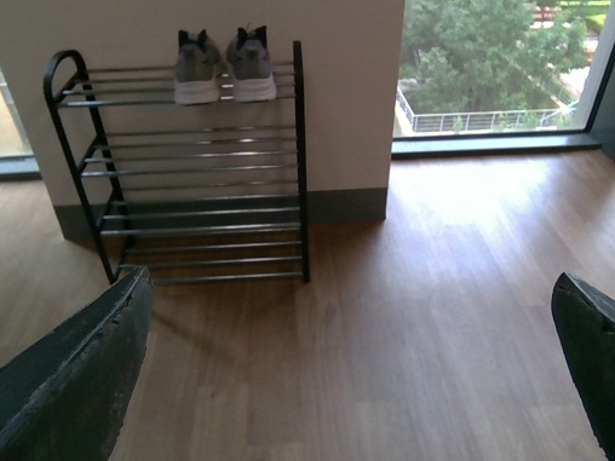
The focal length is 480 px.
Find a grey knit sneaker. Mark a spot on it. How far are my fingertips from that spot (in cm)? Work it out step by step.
Where the fingertips would meet: pixel (351, 284), depth ~ 10.0 cm
Grey knit sneaker: pixel (253, 82), depth ~ 93.6 cm
Ahead = object depth - fingertip depth = 93.6 - 10.0 = 83.6 cm
Right of the fingertips ~ -12.5 cm
Down from the fingertips ~ -20.4 cm
Total distance = sqrt(ahead**2 + right**2 + down**2) = sqrt(83.6**2 + (-12.5)**2 + (-20.4)**2) = 87.0 cm
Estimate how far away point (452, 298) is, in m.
1.11
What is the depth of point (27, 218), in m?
1.39
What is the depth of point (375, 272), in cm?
117.3
